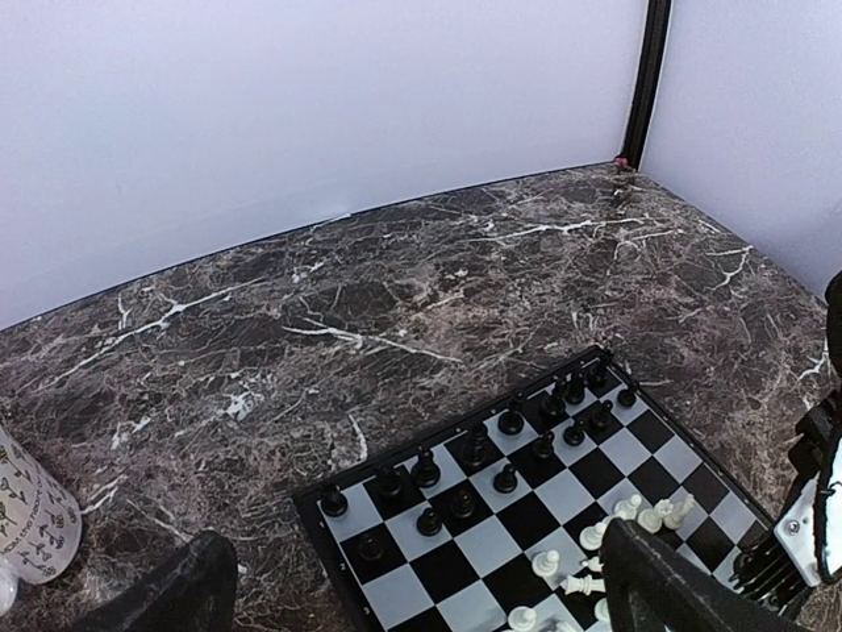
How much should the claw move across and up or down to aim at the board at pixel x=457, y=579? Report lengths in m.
right 0.025 m; down 0.150 m
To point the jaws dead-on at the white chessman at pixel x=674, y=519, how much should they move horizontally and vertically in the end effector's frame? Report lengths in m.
right 0.174 m; down 0.137 m
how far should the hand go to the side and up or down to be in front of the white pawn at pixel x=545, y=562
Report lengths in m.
right 0.075 m; down 0.135 m
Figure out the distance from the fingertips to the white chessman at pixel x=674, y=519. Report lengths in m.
0.247 m
